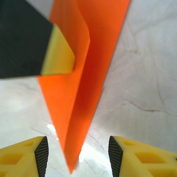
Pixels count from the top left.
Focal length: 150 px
1. Current distance from fingertips to the paper at (85, 92)?
My estimate: 6.4 centimeters.
